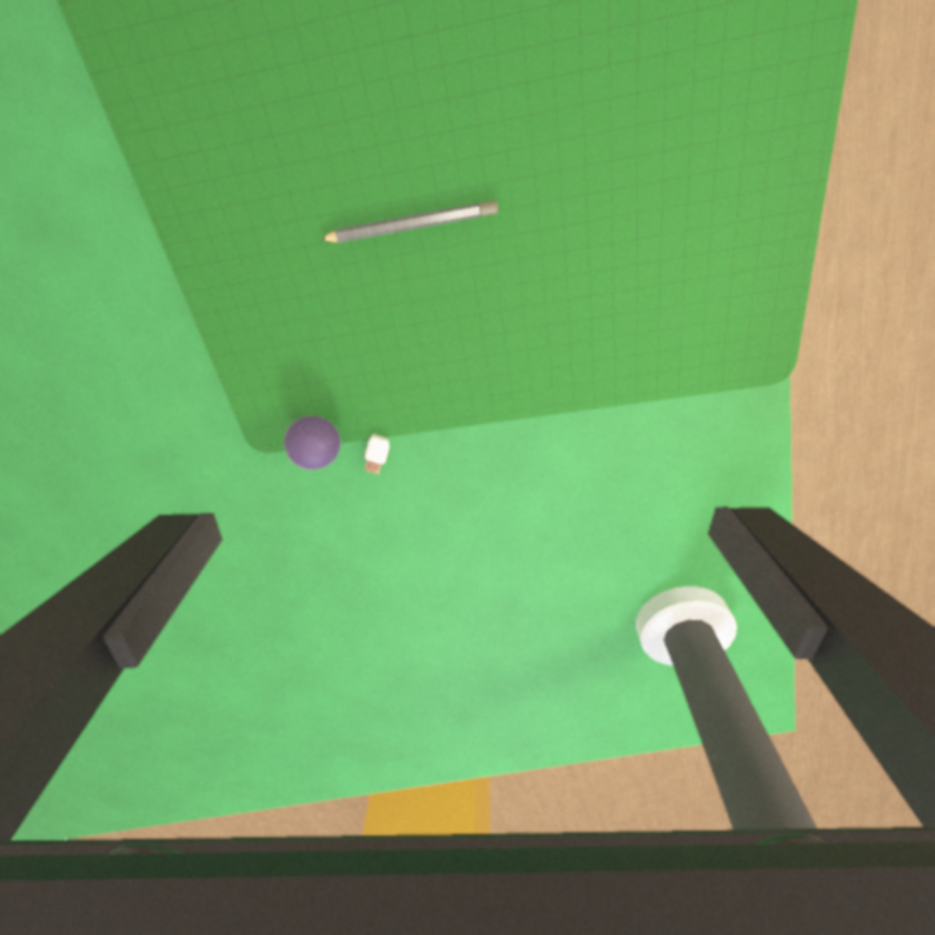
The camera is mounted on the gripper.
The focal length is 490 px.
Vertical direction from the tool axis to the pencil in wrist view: up
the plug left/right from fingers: 72 millimetres left
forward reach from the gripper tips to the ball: 257 millimetres
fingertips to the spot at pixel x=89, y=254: 263 millimetres left; 7 millimetres up; 308 millimetres forward
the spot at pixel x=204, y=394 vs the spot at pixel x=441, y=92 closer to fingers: the spot at pixel x=441, y=92
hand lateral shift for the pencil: 32 millimetres left
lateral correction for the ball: left
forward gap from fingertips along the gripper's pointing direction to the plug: 288 millimetres
